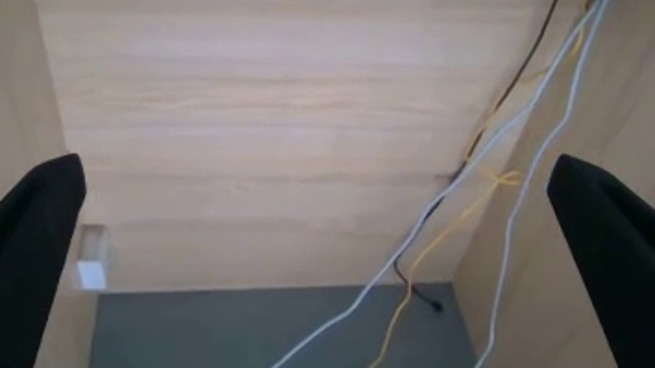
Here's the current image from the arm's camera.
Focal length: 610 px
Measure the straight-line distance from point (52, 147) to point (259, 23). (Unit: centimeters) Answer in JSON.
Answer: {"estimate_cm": 32.4}
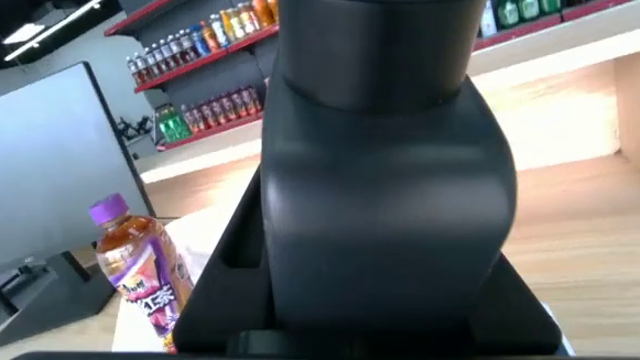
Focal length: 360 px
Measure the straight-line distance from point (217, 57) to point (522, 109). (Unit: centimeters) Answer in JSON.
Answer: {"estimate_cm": 185.8}
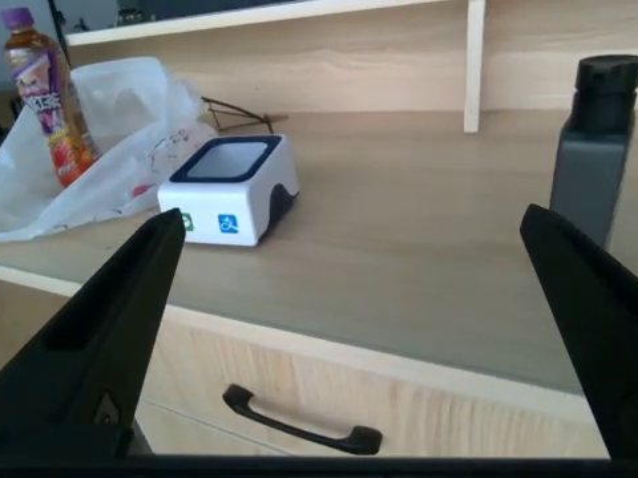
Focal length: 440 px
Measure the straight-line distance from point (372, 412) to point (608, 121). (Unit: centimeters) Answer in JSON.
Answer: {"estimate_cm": 23.2}
